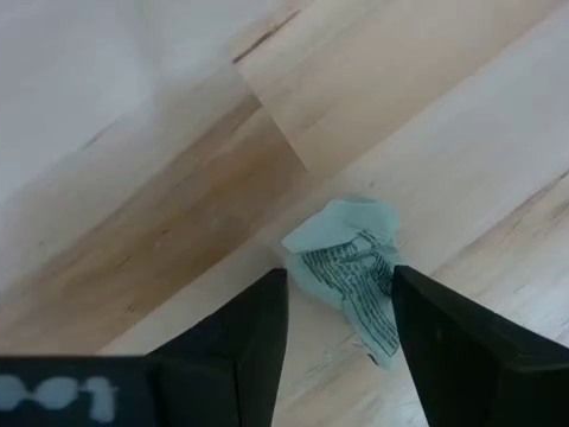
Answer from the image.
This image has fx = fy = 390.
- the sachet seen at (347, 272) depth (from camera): 10.3 cm.
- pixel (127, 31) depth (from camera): 8.3 cm.
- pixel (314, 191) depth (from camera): 9.7 cm.
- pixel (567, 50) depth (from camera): 9.9 cm.
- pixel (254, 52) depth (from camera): 8.8 cm.
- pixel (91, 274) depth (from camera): 9.4 cm.
